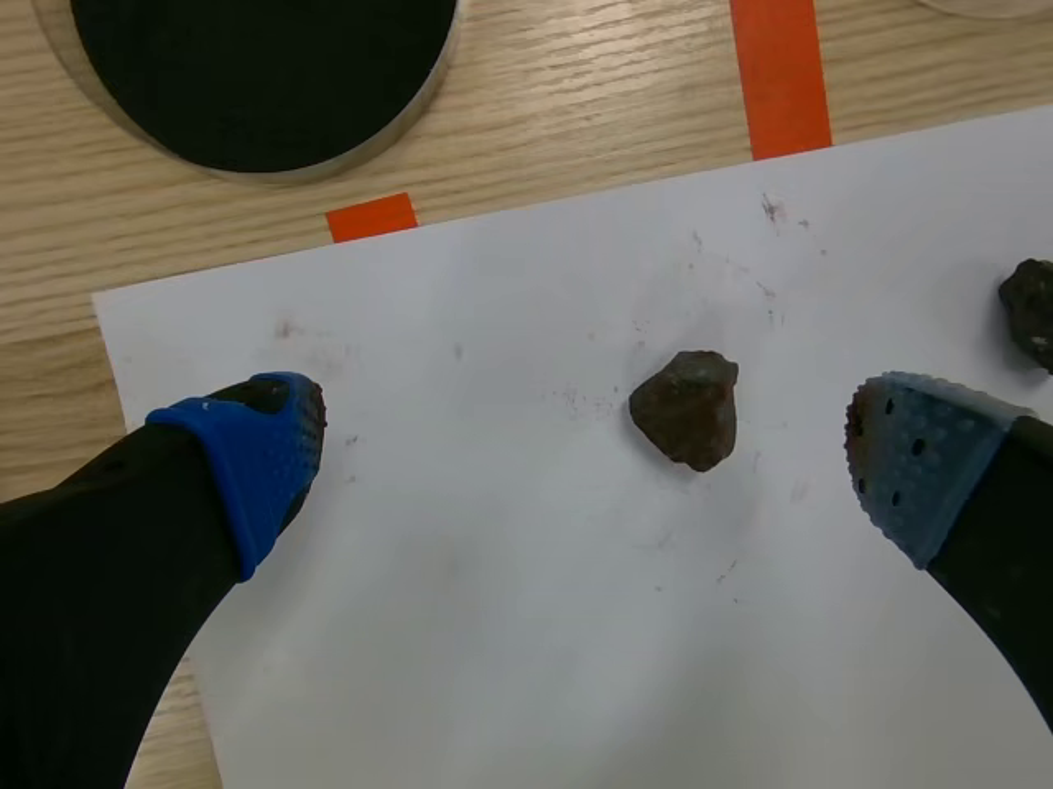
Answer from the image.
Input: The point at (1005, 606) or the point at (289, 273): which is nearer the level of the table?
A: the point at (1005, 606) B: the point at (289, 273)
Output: B
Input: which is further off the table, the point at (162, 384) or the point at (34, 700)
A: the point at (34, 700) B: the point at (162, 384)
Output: A
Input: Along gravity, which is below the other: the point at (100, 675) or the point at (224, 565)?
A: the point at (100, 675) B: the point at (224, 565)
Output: B
